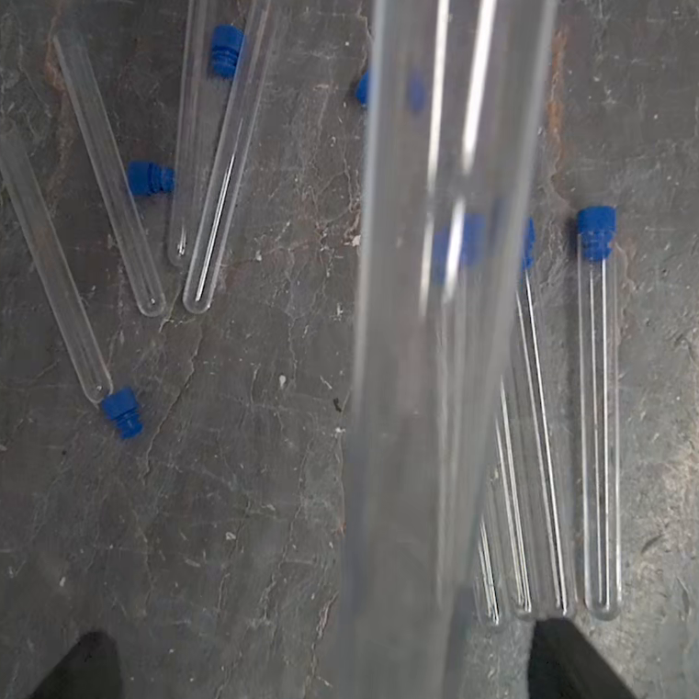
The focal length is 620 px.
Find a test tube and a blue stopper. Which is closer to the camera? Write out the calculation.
Test tube: pixel (73, 56), depth ≈ 33.1 cm
Blue stopper: pixel (122, 404), depth ≈ 29.1 cm
Compare the depths: 29.1 < 33.1
Answer: blue stopper
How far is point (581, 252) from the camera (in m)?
0.270
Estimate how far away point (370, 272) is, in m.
0.289
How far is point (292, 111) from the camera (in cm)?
30.6
